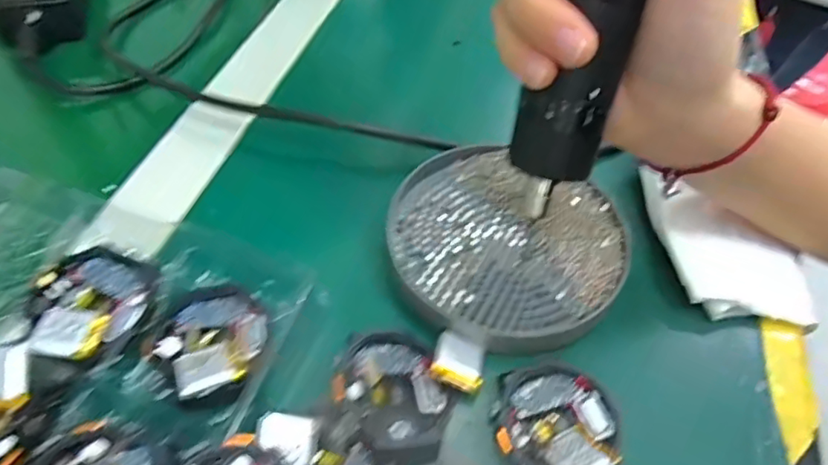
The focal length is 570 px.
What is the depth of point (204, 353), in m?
0.225
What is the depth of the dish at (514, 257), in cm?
27.6
